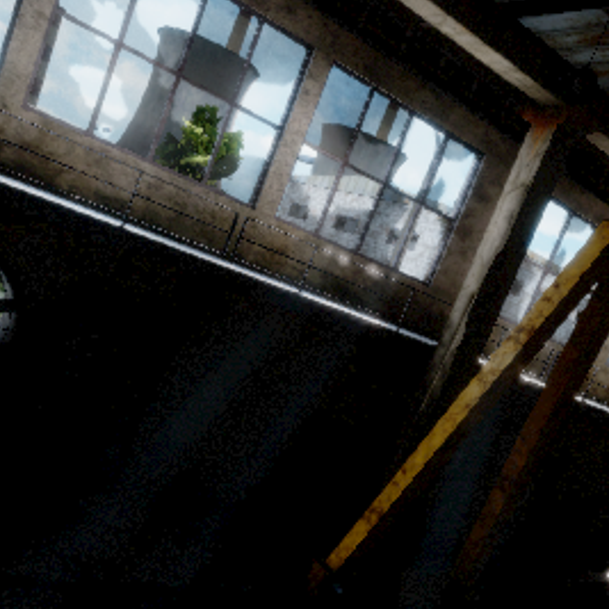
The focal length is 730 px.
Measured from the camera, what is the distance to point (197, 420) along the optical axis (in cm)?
1228

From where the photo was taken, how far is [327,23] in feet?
39.0

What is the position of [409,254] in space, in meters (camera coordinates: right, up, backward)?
(6.27, 2.74, -44.90)

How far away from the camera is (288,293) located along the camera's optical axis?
31.8 ft

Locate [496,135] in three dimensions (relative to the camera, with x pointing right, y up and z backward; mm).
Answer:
(3540, 3031, -14139)

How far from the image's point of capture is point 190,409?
12.2m

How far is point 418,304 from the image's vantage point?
14.2 meters

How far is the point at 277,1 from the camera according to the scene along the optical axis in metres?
11.4

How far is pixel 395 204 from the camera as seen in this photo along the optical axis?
47447 millimetres

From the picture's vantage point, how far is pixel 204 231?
1159 centimetres

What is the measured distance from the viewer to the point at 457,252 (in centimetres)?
1434

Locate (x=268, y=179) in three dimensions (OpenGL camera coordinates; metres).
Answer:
(-0.60, 1.92, -11.95)
